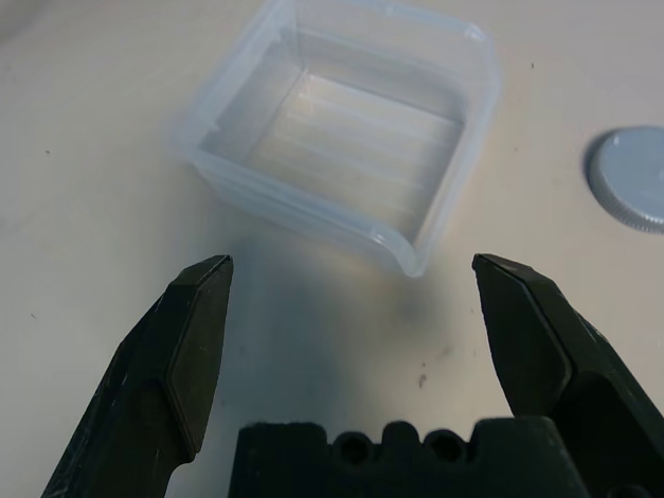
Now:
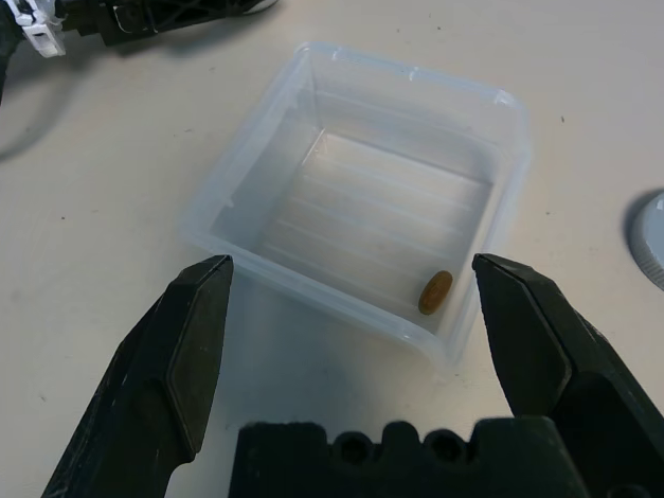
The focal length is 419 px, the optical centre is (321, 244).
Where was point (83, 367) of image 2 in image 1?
[73, 289]
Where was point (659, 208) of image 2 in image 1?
[615, 143]
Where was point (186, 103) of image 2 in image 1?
[169, 41]
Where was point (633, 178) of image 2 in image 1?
[594, 119]
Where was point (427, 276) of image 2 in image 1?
[402, 204]
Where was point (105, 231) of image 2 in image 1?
[90, 164]
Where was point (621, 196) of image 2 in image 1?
[582, 135]
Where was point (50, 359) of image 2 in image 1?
[40, 283]
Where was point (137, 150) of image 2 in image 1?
[119, 87]
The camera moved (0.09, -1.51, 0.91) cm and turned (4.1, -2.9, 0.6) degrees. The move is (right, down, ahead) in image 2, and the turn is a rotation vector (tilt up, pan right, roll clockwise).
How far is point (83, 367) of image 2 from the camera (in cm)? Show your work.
In image 1: (73, 289)
Lens distortion: small
Corrected for the turn = (73, 289) rotated by (-4.1, 2.9, -0.6) degrees = (99, 320)
Disparity in y = 320 - 367 = -47 px
Pixels from centre = 320 - 244 = 76 px
Depth = (focal length * move down - pixels from centre * move ahead) / disparity = (419 * (-1.51) - 76 * 0.91) / (-47) = (-632.69 - 69.16) / (-47) = -701.85 / (-47) = 14.9 cm
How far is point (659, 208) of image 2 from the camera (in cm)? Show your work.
In image 1: (615, 143)
Lens distortion: small
Corrected for the turn = (615, 143) rotated by (-4.1, 2.9, -0.6) degrees = (642, 168)
Disparity in y = 168 - 208 = -40 px
Pixels from centre = 168 - 244 = -76 px
Depth = (focal length * move down - pixels from centre * move ahead) / disparity = (419 * (-1.51) - (-76) * 0.91) / (-40) = (-632.69 - (-69.16)) / (-40) = -563.53 / (-40) = 14.1 cm
